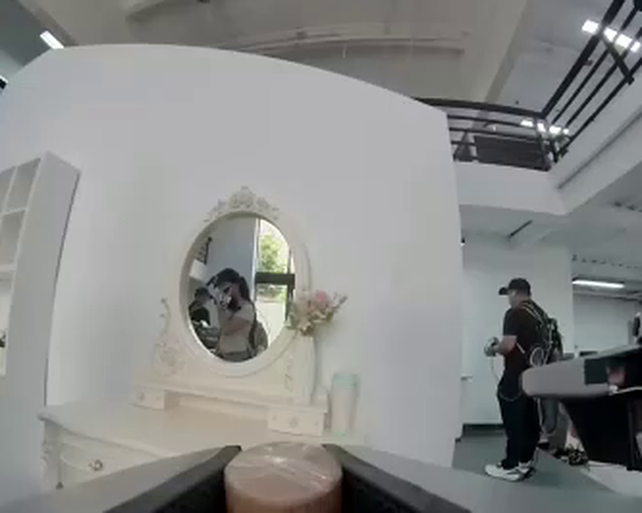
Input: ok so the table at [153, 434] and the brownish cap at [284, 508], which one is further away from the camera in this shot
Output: The table
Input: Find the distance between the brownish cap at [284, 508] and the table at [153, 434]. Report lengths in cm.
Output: Approx. 79 cm
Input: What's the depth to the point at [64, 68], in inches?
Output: Approx. 67 in
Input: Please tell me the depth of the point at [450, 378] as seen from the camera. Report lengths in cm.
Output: Approx. 92 cm
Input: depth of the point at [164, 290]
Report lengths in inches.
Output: Approx. 42 in
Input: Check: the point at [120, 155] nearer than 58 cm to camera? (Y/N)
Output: N
